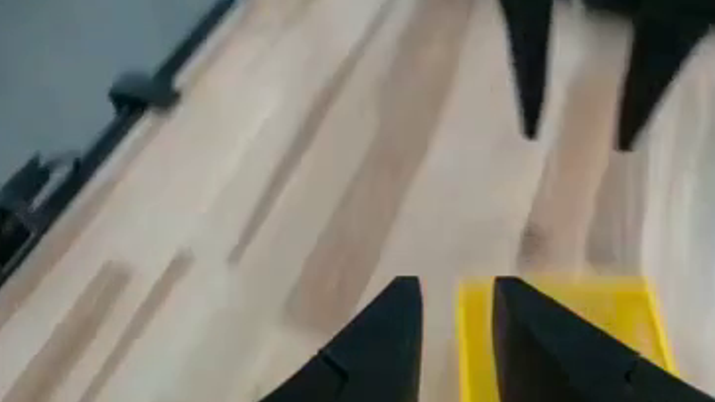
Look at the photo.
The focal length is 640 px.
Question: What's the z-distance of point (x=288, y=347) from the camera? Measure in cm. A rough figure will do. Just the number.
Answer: 41

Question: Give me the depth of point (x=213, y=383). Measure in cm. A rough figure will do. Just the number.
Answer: 40

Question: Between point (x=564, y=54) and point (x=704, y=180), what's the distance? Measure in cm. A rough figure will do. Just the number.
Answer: 17

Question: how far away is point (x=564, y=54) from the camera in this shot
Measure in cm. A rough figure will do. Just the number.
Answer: 56

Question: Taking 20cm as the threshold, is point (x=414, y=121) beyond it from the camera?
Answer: Yes

